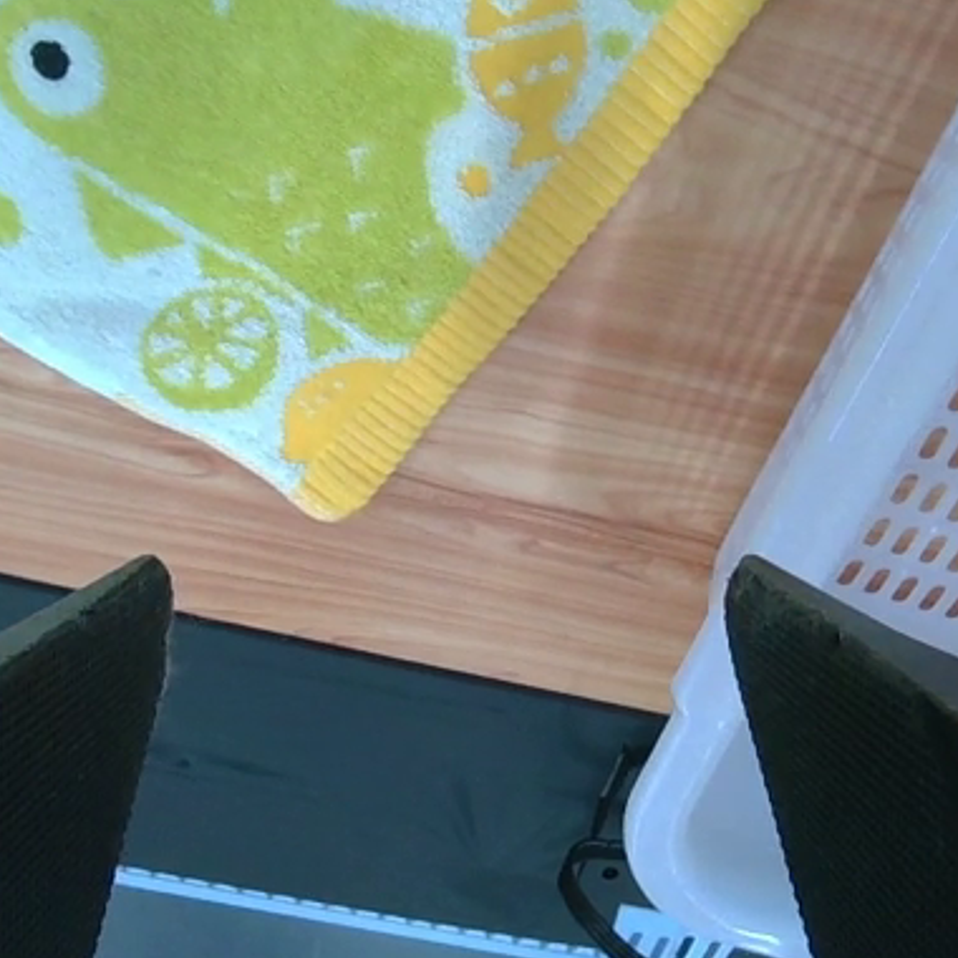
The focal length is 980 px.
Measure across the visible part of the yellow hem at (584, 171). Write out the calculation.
Physical size ≈ 1.8 cm
Opposite edges: (562, 154), (618, 197)
Size in the image = √((618 − 562)² + (197 − 154)²) = 71 px
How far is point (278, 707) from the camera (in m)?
0.33
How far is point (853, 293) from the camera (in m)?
0.26
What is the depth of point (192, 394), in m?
0.28
